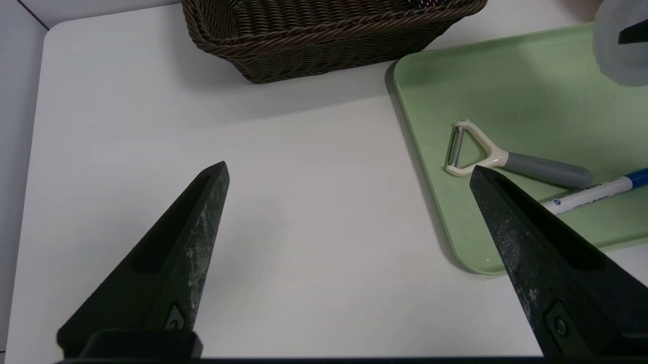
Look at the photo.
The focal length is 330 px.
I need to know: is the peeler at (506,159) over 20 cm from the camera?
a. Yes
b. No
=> a
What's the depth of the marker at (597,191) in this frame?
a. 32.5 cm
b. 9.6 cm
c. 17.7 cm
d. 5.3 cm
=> a
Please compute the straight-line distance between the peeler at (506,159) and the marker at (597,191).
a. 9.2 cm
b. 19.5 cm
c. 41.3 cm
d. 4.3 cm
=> a
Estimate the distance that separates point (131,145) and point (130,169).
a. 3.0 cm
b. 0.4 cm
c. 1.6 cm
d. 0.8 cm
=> a
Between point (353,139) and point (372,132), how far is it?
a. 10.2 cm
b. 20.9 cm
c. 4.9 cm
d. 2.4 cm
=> d
